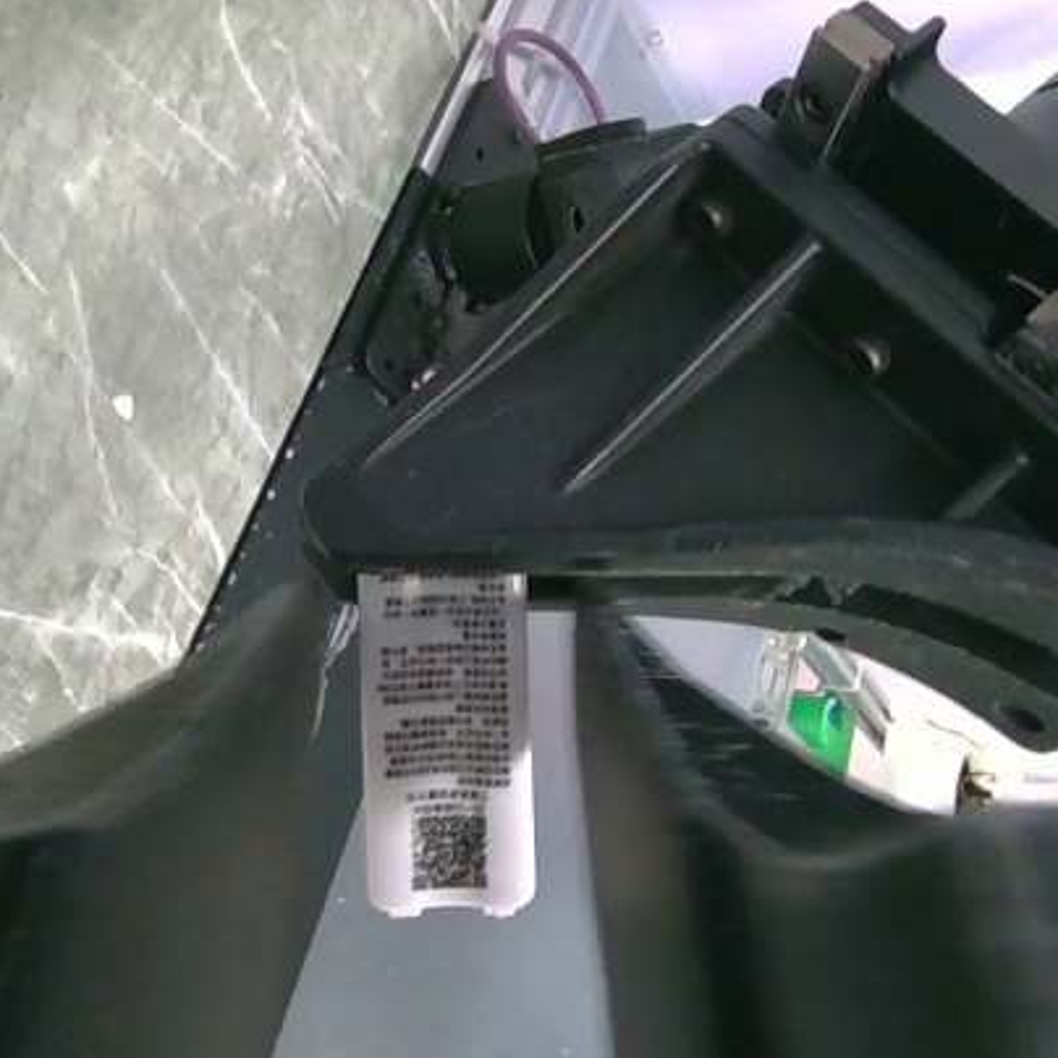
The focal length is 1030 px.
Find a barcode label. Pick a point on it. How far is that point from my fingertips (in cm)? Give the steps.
Where the fingertips would meet: pixel (448, 608), depth: about 14.9 cm
Barcode label: pixel (443, 637), depth: about 14.4 cm
Ahead = object depth - fingertip depth = 14.4 - 14.9 = -0.5 cm
Right of the fingertips: about 0.0 cm
Down from the fingertips: about 0.4 cm
Distance = sqrt(ahead^2 + right^2 + down^2) = sqrt((-0.5)^2 + 0.0^2 + 0.4^2) = 0.6 cm
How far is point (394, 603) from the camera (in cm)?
14.4
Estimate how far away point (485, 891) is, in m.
0.145
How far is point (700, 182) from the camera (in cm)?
14.7
